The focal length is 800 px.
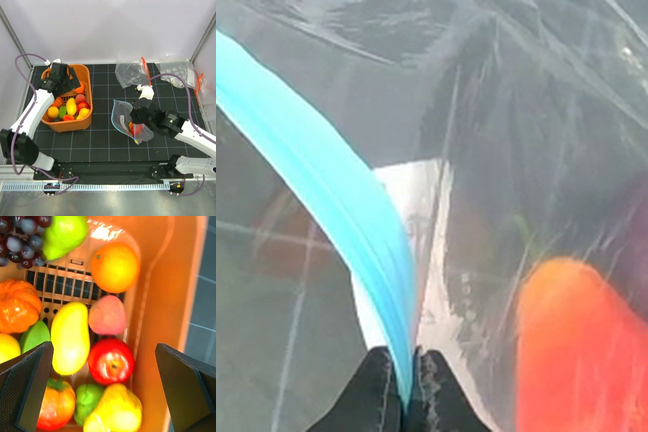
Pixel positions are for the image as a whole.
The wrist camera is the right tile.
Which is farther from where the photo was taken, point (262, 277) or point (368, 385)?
point (262, 277)

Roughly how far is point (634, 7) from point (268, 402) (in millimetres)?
248

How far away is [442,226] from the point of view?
0.342 metres

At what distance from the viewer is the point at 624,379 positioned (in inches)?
13.61

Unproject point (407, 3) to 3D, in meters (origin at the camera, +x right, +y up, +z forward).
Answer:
(-0.011, 0.095, 0.368)

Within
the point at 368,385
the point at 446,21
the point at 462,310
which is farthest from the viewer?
the point at 446,21

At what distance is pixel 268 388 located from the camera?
0.380 m

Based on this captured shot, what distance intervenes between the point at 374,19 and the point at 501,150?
83mm

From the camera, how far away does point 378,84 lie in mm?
350

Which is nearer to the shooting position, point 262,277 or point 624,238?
point 624,238

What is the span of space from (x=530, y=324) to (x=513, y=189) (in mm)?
59

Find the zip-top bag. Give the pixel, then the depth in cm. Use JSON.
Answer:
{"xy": [581, 52], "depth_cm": 36.3}

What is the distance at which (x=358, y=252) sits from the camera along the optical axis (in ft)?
0.379

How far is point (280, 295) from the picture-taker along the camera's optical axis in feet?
1.253

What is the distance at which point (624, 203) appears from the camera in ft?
1.157

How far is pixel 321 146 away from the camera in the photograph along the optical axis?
120 millimetres

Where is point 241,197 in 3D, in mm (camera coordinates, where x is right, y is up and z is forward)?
(-91, 8, 385)

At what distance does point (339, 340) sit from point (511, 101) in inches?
5.32
